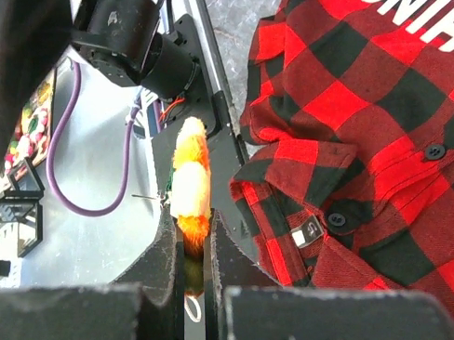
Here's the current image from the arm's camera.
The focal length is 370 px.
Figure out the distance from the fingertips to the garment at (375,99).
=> 0.200 m.
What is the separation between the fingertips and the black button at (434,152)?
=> 0.185 m.
